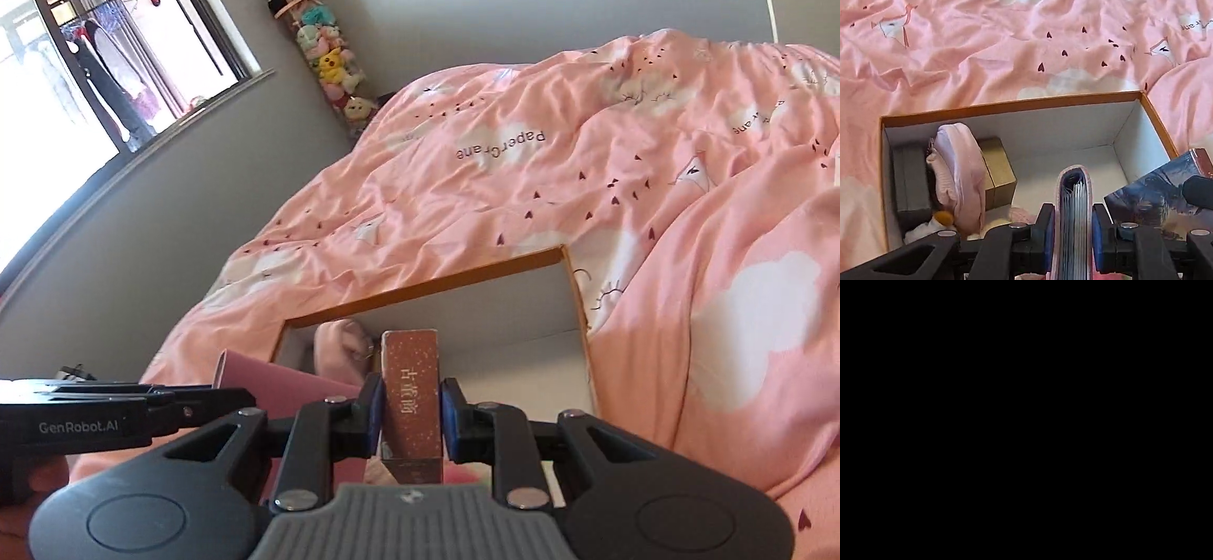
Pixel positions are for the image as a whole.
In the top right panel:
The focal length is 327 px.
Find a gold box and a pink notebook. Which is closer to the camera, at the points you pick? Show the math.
Gold box: pixel (998, 172), depth ≈ 34.0 cm
Pink notebook: pixel (1074, 236), depth ≈ 13.4 cm
Compare the depths: 13.4 < 34.0
Closer: pink notebook
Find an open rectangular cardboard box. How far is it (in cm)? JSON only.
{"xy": [1013, 109], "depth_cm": 33.5}
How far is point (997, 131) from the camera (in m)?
0.354
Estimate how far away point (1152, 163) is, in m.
0.388
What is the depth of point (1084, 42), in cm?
61.5
